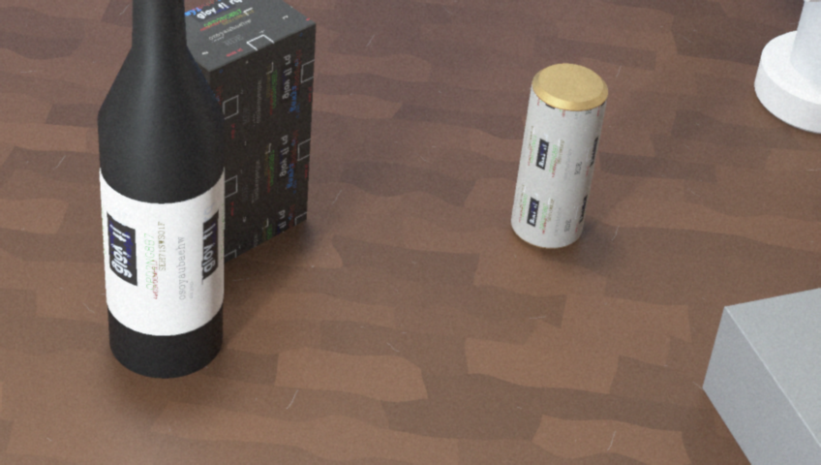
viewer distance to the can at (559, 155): 1184mm
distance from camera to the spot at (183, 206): 1026mm
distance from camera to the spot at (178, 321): 1087mm
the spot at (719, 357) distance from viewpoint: 1118mm
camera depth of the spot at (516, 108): 1375mm
